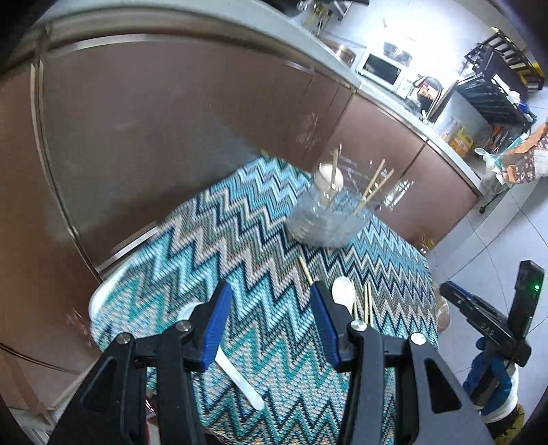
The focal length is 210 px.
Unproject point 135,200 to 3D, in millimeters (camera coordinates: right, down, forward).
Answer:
(-195, -43, 256)

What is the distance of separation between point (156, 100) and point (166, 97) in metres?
0.014

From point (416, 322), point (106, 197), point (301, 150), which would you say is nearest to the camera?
point (106, 197)

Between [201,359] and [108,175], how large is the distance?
0.775 ft

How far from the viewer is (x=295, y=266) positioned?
338 millimetres

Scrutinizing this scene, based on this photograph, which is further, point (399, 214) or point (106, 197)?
point (399, 214)

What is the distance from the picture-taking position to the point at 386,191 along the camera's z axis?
3.390ft

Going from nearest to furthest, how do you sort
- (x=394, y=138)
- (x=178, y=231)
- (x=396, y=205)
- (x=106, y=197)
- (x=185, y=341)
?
1. (x=185, y=341)
2. (x=106, y=197)
3. (x=178, y=231)
4. (x=394, y=138)
5. (x=396, y=205)

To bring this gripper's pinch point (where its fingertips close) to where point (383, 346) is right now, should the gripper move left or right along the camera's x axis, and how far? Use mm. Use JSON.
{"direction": "right", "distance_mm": 41}

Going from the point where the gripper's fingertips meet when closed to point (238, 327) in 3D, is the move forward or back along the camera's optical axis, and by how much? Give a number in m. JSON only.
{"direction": "forward", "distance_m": 0.110}

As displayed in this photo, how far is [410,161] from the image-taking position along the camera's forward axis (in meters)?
0.874

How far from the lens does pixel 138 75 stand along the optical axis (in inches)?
5.31

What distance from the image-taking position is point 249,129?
1.287 feet

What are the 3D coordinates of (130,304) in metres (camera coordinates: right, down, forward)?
(-0.169, 0.089, 0.201)

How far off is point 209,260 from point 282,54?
376 mm

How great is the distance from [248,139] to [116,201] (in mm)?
295

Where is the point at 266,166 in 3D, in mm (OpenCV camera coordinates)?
(-11, -160, 510)

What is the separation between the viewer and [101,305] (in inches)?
7.16

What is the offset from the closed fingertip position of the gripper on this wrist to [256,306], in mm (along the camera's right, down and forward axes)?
(-20, 66, 137)

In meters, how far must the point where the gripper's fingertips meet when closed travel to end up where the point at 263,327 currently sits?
0.150

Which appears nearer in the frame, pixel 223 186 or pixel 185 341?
pixel 185 341

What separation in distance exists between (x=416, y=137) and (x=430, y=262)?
2.314ft

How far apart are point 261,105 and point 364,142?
825mm

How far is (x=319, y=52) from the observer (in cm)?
34.8

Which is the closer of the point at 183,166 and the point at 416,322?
the point at 183,166

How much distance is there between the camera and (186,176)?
327mm

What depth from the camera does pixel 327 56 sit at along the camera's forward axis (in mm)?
386
